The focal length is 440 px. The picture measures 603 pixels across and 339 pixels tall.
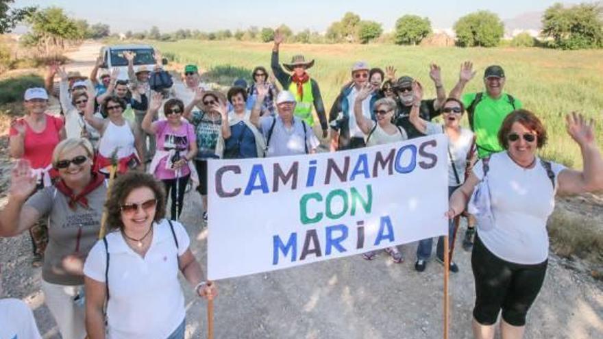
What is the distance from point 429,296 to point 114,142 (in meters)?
3.77

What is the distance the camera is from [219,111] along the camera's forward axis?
4711 millimetres

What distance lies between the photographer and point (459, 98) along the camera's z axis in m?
4.73

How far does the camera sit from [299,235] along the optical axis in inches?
126

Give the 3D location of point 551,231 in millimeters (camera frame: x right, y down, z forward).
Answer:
(3253, 801, 5664)

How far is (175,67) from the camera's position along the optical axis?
32.8 meters

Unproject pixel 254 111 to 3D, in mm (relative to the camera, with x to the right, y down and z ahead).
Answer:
(-529, -648, 4910)

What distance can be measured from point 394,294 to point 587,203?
5148mm

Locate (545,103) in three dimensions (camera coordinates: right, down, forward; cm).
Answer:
(725, -196, 1297)

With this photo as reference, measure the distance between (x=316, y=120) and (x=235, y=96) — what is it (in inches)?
270

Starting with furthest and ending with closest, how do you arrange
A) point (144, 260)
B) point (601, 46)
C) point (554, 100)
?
point (601, 46) → point (554, 100) → point (144, 260)

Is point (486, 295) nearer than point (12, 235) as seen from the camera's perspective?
No

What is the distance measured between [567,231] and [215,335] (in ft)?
14.9

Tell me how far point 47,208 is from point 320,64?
85.3 ft

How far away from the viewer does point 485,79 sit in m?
4.93

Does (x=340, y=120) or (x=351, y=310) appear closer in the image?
(x=351, y=310)

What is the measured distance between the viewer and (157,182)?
8.08 feet

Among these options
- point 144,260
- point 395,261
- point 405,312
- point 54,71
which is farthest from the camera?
point 54,71

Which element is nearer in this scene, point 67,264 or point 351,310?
point 67,264

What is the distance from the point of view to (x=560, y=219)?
5.87m

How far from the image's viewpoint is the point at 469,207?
10.1ft

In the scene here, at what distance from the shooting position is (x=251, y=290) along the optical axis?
176 inches

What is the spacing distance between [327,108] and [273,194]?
10116 millimetres
